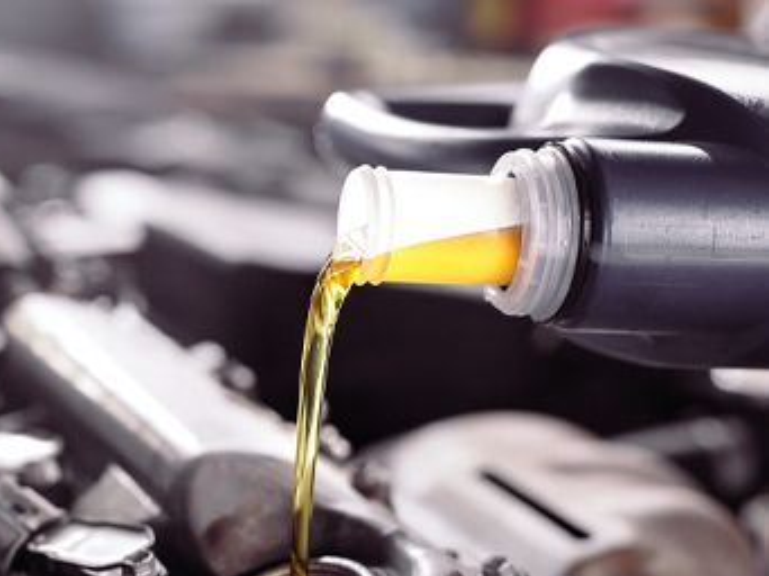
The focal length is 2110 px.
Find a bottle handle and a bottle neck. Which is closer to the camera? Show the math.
Bottle handle: at (423, 129), depth ≈ 63.6 cm
Bottle neck: at (543, 232), depth ≈ 53.1 cm
Compare the depths: 53.1 < 63.6
Answer: bottle neck
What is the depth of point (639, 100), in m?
0.594
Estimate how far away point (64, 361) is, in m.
0.699
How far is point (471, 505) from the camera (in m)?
0.768
